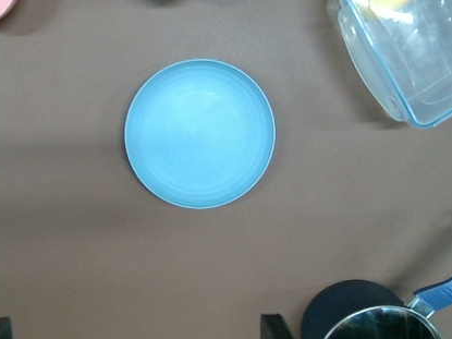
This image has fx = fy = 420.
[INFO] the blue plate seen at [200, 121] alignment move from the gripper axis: Right: 2.4 in, up: 2.9 in
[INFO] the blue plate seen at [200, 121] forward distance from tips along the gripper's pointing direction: 16.6 in
